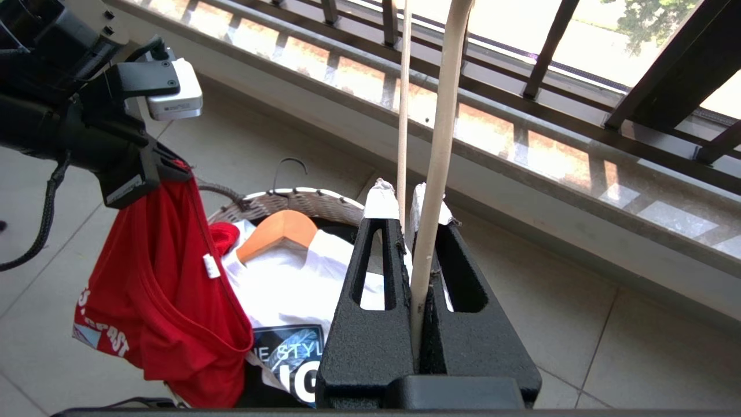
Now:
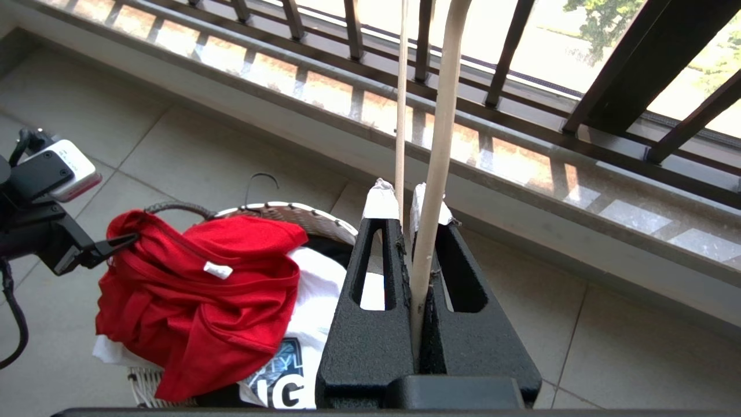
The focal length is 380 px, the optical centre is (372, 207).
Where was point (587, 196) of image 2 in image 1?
[627, 196]
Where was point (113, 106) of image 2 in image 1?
hidden
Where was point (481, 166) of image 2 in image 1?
[515, 160]
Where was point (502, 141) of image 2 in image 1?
[538, 135]
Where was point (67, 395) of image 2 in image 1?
[96, 366]
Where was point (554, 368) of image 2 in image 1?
[578, 371]
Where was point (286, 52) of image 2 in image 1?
[318, 37]
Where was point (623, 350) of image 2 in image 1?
[653, 357]
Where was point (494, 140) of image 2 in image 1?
[530, 133]
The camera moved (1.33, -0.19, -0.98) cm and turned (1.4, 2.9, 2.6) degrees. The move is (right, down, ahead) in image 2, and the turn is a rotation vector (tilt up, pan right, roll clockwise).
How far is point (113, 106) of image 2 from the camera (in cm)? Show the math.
In image 1: hidden, so can't triangulate
Estimated depth ~ 108.9 cm
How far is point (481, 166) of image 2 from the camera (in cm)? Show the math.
In image 1: (515, 160)
Lens distortion: small
With the camera's turn undone = (515, 160) rotated by (-1.4, -2.9, -2.6) degrees = (491, 164)
Disparity in x = 491 - 481 = 10 px
Pixels from centre = 491 - 372 = 119 px
Depth = (focal length * move right - pixels from centre * move ahead) / disparity = (380 * 1.33 - 119 * (-0.98)) / 10 = (505.4 - (-116.62)) / 10 = 622.02 / 10 = 62.2 cm
